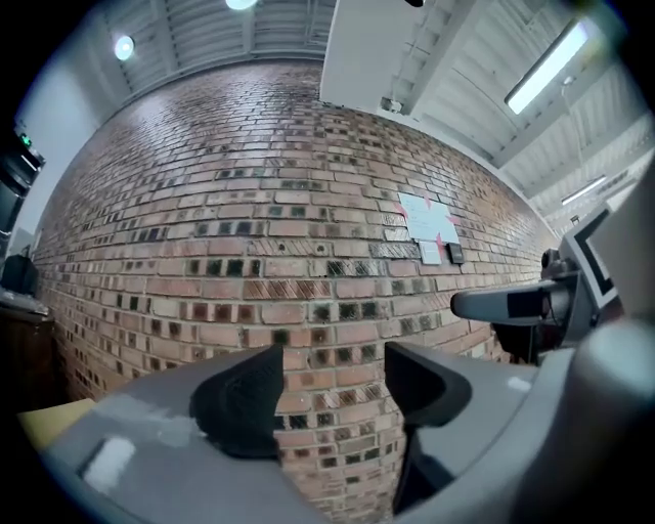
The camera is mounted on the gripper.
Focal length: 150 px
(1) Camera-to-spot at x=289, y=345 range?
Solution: About 14.2in
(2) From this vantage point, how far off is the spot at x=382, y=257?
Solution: About 19.0in
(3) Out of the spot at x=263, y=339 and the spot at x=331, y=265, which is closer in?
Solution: The spot at x=263, y=339
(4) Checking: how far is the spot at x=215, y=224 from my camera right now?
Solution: About 16.2in
